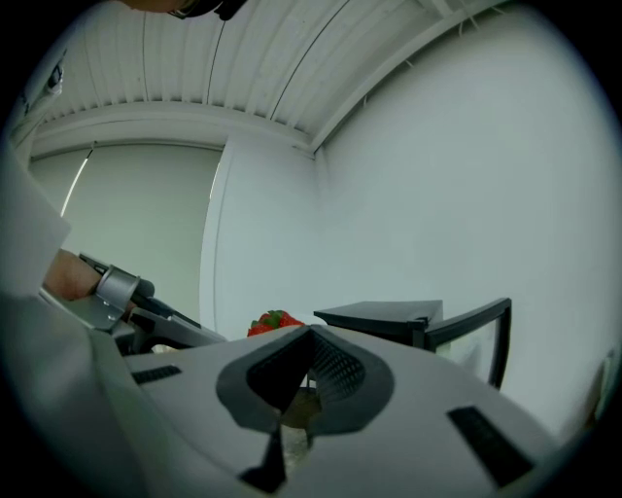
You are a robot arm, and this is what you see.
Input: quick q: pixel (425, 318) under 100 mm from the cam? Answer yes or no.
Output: No
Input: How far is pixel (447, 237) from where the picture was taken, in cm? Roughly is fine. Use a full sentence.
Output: Relative to the camera, pixel (447, 237) sits at a depth of 60 cm.
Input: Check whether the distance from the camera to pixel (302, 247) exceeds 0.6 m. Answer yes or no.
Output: Yes
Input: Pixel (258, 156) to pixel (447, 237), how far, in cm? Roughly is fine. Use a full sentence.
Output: In the real scene, pixel (258, 156) and pixel (447, 237) are separated by 166 cm, point to point.
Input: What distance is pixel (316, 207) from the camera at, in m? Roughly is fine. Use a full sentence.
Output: The camera sees pixel (316, 207) at a depth of 1.49 m.
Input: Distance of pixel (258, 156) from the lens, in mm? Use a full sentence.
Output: Pixel (258, 156) is at a depth of 1277 mm.
